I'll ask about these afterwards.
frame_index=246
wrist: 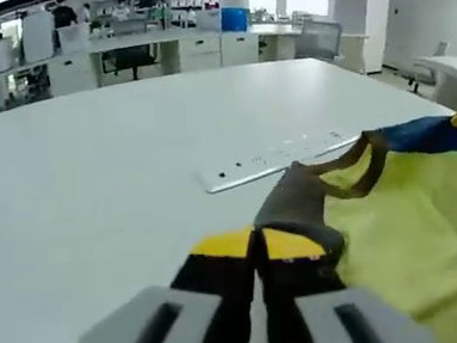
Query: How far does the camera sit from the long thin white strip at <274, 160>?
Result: 1.3 ft
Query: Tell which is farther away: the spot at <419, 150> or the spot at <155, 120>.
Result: the spot at <155, 120>
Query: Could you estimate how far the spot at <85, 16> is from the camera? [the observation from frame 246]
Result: 13.5 ft
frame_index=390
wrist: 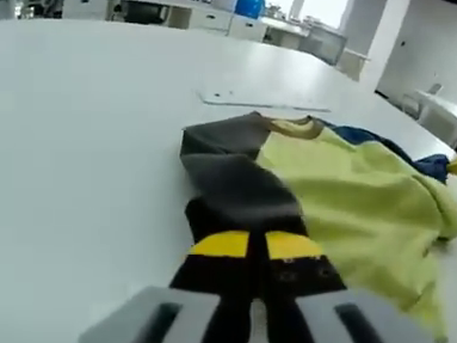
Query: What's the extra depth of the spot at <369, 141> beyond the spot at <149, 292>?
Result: 0.9 ft
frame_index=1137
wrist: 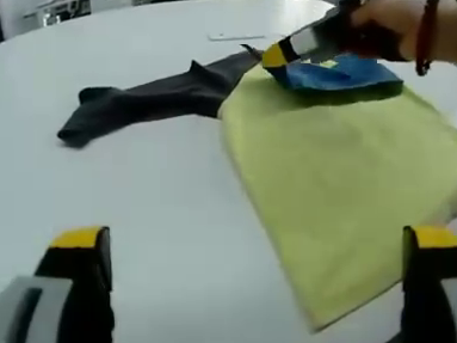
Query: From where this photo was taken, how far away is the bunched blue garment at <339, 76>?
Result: 1.2 ft
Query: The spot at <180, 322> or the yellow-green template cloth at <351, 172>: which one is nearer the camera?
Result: the spot at <180, 322>
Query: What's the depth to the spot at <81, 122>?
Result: 0.9 ft
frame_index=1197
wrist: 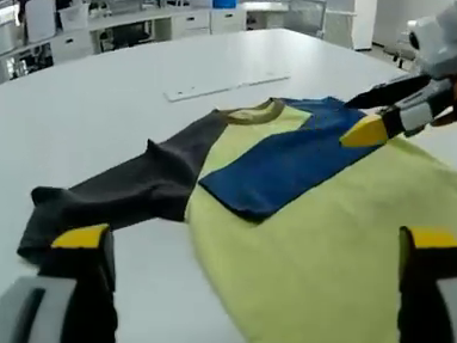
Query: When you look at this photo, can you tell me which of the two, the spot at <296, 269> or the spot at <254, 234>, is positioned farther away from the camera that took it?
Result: the spot at <254, 234>
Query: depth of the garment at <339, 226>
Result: 0.8 ft
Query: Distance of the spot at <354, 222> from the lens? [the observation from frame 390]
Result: 0.7 ft
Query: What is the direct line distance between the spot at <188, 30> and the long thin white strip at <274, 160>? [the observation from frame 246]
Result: 8.5 ft
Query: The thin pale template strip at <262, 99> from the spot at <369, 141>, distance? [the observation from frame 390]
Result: 0.7 ft
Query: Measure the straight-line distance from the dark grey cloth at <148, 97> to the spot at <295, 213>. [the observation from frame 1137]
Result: 0.7 ft
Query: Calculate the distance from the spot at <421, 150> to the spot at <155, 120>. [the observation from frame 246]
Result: 1.6 ft
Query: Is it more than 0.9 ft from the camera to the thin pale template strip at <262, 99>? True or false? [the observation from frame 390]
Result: true
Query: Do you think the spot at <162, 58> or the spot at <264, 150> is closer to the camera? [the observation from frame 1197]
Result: the spot at <264, 150>
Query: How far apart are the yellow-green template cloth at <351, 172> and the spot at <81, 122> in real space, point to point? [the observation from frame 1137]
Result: 1.0 ft
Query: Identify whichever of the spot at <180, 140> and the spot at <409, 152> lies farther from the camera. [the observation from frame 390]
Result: the spot at <409, 152>
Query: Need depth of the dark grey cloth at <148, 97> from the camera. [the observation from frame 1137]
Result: 1.0 ft
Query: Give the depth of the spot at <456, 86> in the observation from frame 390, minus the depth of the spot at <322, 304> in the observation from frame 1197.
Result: 9.2 ft
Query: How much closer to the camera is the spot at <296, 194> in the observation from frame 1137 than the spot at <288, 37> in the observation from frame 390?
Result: 8.9 ft
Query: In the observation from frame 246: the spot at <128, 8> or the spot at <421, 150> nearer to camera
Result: the spot at <421, 150>
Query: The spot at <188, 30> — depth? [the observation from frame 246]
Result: 8.0 ft
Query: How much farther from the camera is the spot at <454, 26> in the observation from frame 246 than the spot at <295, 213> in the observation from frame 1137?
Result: 7.5 ft
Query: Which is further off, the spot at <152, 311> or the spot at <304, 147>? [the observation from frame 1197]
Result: the spot at <304, 147>
